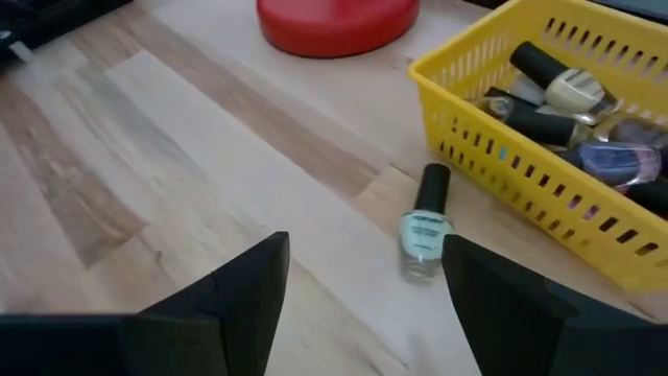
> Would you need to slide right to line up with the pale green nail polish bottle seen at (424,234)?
yes
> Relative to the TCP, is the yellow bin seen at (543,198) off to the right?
yes
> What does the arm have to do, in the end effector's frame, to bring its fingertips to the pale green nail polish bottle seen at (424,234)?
1.3 in right / 0.9 in down / 2.1 in forward
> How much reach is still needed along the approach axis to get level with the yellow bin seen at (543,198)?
1.9 in
